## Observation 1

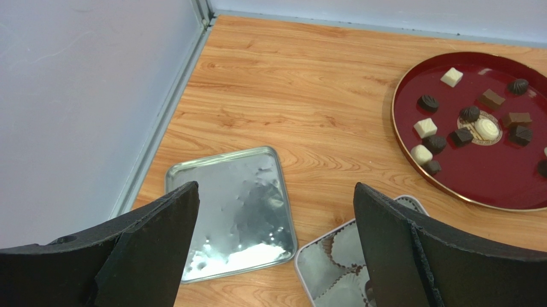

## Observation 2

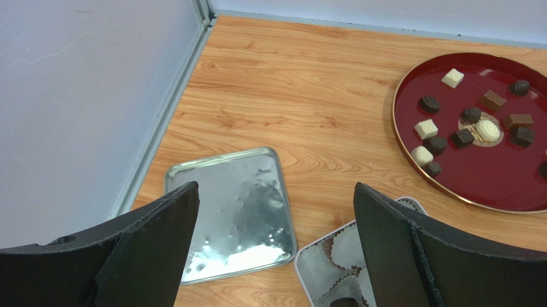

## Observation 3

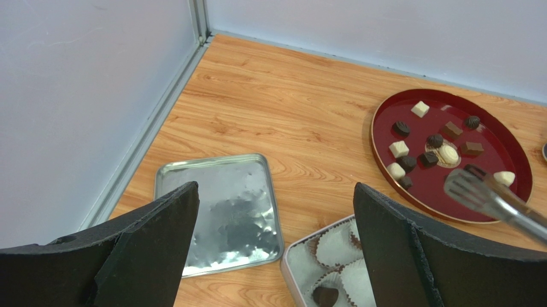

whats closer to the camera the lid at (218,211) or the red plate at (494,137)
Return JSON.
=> {"value": "lid"}
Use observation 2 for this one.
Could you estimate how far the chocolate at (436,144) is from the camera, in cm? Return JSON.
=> {"value_cm": 43.6}
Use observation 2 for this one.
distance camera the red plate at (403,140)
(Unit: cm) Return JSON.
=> {"value_cm": 46.0}
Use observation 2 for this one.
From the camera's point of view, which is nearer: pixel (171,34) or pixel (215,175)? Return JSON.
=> {"value": "pixel (215,175)"}
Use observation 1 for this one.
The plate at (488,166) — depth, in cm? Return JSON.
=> {"value_cm": 43.3}
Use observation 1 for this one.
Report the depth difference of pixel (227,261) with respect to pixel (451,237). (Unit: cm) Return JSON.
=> {"value_cm": 31.8}
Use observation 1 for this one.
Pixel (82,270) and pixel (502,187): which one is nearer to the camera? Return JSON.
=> {"value": "pixel (82,270)"}
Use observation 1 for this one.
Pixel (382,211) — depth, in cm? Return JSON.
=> {"value_cm": 10.7}
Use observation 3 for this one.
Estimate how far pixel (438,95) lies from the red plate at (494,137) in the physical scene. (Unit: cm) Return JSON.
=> {"value_cm": 14.1}
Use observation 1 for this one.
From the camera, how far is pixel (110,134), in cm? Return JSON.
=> {"value_cm": 45.4}
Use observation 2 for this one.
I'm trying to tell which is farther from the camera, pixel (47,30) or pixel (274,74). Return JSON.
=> {"value": "pixel (274,74)"}
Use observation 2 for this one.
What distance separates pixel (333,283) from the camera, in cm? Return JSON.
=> {"value_cm": 35.1}
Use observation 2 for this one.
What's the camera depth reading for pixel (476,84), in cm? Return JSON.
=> {"value_cm": 50.2}
